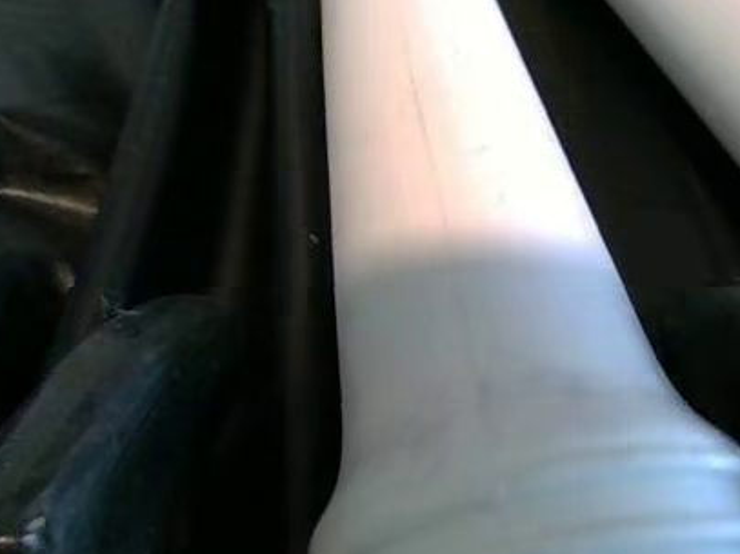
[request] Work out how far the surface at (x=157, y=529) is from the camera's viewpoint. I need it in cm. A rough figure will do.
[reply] About 7cm.
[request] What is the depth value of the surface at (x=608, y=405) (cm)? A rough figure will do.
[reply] About 7cm.
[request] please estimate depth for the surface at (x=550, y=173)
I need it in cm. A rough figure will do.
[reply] About 9cm.
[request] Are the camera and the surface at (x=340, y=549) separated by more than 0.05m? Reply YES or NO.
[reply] YES.
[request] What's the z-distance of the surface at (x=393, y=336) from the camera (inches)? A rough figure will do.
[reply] About 3in.
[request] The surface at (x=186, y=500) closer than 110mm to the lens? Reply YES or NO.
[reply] YES.
